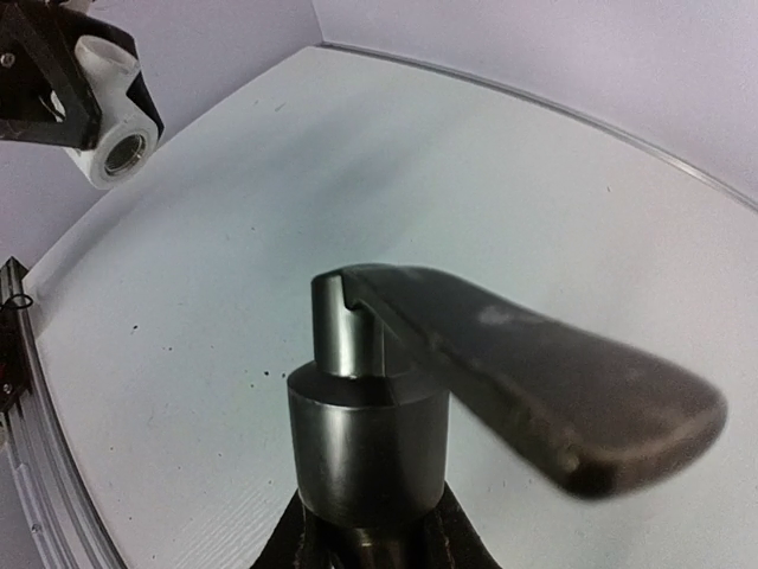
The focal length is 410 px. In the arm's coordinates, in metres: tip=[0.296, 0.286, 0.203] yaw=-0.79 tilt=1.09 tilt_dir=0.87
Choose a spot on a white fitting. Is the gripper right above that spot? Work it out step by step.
White fitting: at (127, 139)
Going straight down, the gripper lands at: (379, 489)
Error right in the image: about -0.096 m
Error up in the image: about 0.119 m
Image right, in the arm's axes = (cos(yaw), sin(yaw)) = (cos(-0.79), sin(-0.79)) = (0.704, -0.710)
Image up, in the arm's axes = (-sin(yaw), cos(yaw)) = (0.710, 0.704)
Move = error right * image right + error up * image up = -0.096 * (0.704, -0.710) + 0.119 * (0.710, 0.704) = (0.017, 0.152) m
Target = tip + move = (0.296, 0.286) + (0.017, 0.152) = (0.313, 0.438) m
Length of the move = sqrt(0.017^2 + 0.152^2) = 0.153 m
Lined up (within 0.02 m)? 0.153 >= 0.02, so no
